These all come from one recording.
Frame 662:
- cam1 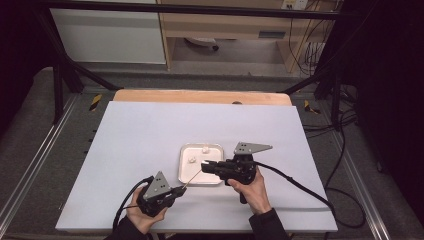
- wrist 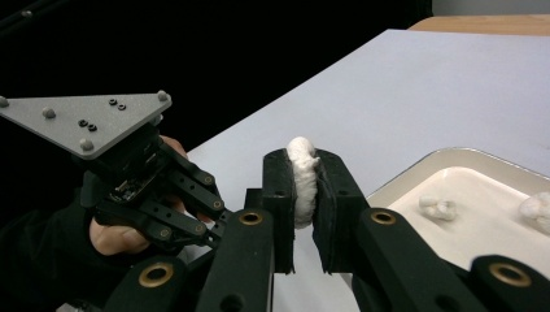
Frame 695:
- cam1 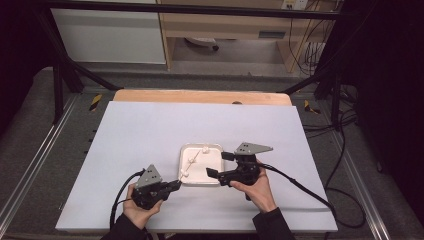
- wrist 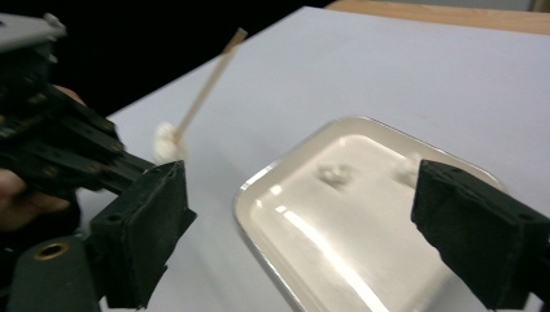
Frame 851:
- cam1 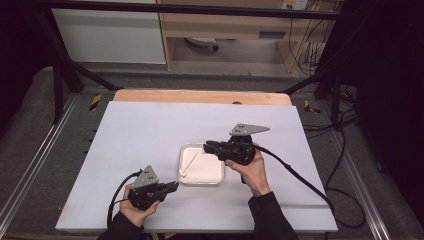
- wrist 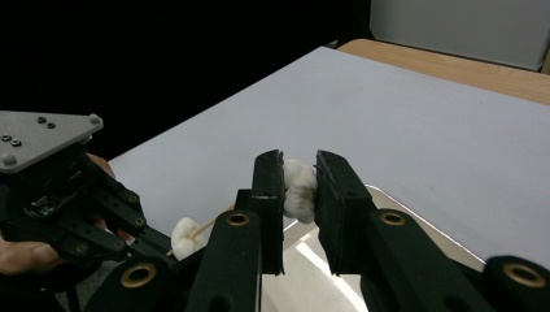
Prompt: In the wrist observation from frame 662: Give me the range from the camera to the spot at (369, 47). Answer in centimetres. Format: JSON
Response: {"answer_cm": 54.3}

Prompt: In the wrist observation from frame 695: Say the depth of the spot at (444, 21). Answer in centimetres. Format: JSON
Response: {"answer_cm": 41.0}

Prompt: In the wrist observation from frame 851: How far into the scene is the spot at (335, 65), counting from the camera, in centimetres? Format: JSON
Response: {"answer_cm": 52.0}

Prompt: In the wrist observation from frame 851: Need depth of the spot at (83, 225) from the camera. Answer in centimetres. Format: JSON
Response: {"answer_cm": 21.3}

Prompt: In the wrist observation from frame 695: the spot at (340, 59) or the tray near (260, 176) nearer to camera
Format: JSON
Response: {"answer": "tray near (260, 176)"}

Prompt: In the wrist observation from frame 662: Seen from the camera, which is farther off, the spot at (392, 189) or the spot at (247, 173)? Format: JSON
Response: {"answer": "spot at (247, 173)"}

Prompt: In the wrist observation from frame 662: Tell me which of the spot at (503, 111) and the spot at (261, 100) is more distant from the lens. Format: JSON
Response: {"answer": "spot at (261, 100)"}

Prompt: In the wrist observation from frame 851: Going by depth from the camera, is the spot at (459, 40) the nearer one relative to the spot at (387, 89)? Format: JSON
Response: {"answer": false}

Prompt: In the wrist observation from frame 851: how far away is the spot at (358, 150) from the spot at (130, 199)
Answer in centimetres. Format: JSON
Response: {"answer_cm": 25.0}

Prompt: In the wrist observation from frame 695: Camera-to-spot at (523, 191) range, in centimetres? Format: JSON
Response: {"answer_cm": 19.0}

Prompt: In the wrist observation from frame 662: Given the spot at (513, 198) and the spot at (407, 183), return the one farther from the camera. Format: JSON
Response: {"answer": "spot at (407, 183)"}

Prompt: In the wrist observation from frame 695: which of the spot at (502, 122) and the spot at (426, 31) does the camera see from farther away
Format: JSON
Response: {"answer": "spot at (426, 31)"}

